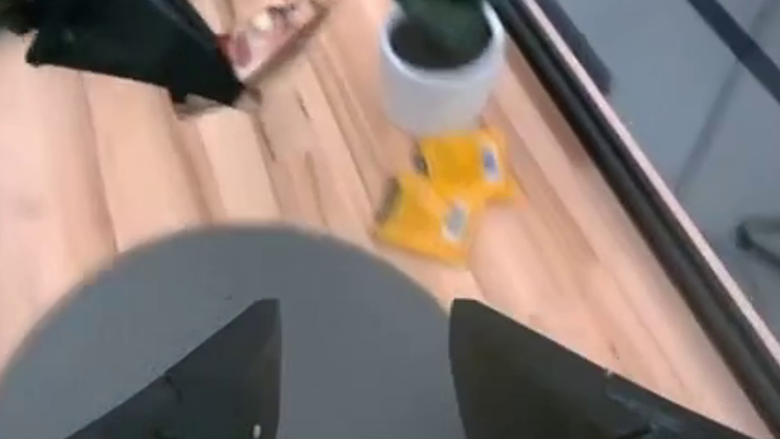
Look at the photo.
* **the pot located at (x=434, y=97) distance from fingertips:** 14.8 in
